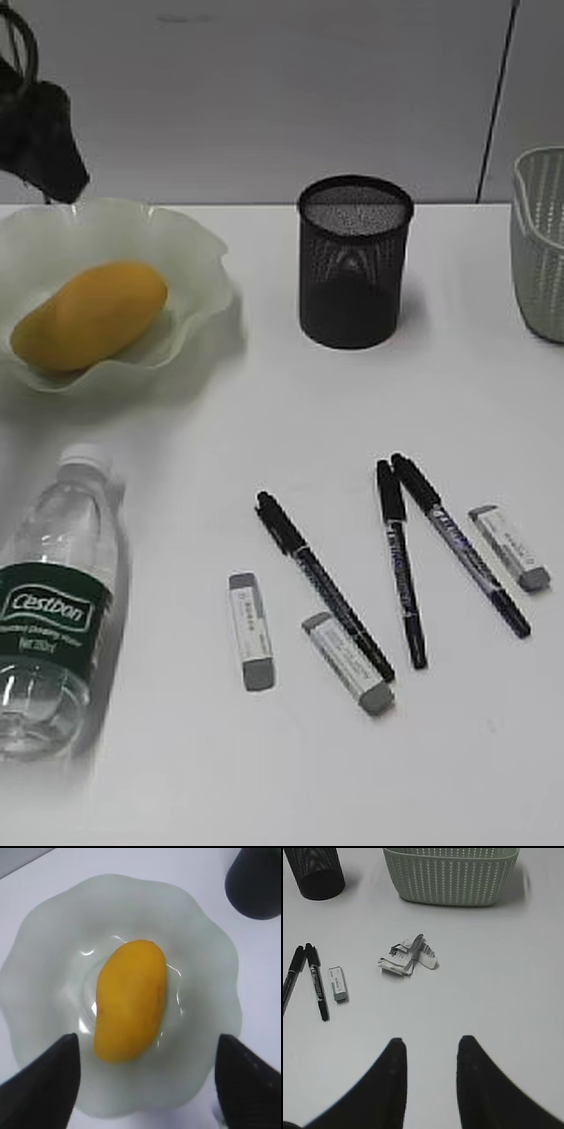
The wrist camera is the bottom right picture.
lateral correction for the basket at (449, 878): Right
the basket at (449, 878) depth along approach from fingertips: 394 millimeters
